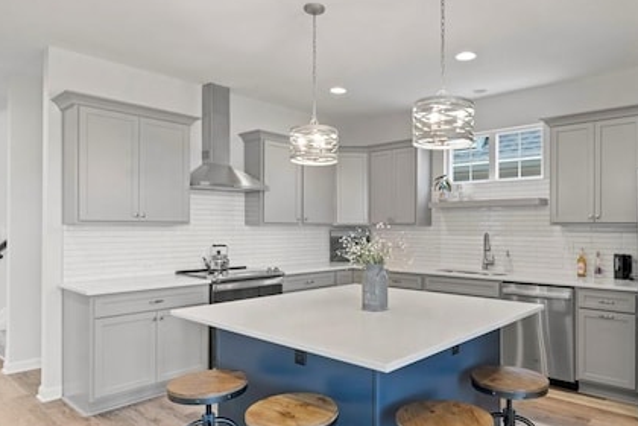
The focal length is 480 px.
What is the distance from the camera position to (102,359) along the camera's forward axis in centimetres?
371

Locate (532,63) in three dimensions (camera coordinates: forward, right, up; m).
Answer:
(4.03, 1.86, 1.30)

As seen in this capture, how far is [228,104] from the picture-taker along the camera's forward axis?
207 inches

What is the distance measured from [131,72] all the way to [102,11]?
3.99 feet

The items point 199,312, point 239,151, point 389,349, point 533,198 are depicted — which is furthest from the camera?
point 239,151

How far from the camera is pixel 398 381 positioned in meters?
2.15

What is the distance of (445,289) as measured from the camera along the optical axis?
476 cm

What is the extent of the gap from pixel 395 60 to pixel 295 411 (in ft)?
10.2

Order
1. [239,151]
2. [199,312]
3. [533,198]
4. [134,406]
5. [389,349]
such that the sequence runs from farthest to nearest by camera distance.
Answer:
[239,151]
[533,198]
[134,406]
[199,312]
[389,349]

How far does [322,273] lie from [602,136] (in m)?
3.17

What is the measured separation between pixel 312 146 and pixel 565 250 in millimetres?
2929

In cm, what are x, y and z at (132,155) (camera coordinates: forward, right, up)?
(435, -159, 49)

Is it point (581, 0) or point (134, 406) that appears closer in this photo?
point (581, 0)

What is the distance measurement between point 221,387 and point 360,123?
4.72 m

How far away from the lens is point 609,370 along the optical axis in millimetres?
3615

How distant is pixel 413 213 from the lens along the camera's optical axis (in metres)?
5.50

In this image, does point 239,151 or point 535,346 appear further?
point 239,151

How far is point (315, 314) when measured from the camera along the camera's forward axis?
2677mm

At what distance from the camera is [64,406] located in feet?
12.8

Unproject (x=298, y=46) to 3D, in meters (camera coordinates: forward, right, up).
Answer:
(3.90, -0.15, 1.33)

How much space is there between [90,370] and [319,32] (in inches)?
118

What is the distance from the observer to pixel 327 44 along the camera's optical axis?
3834 mm

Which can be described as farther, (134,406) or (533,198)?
(533,198)
